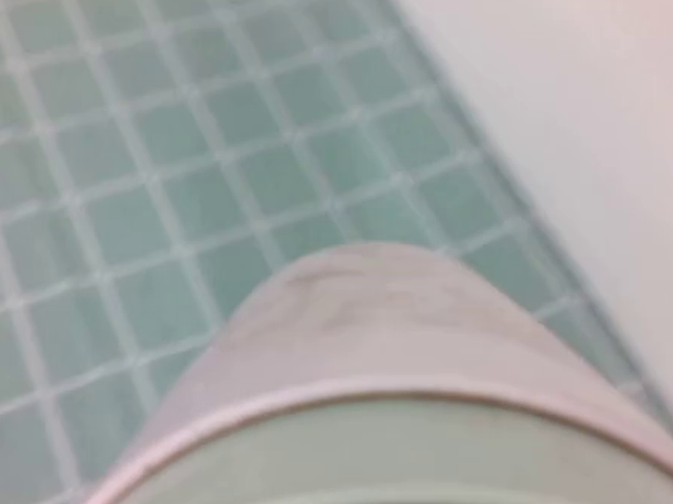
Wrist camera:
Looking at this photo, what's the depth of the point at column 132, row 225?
44.9 cm

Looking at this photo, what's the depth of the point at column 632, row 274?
42.2 cm

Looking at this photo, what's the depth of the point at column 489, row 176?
49.7 cm

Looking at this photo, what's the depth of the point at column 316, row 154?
49.4 cm

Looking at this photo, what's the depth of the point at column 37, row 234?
43.8 cm

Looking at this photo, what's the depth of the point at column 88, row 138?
47.9 cm

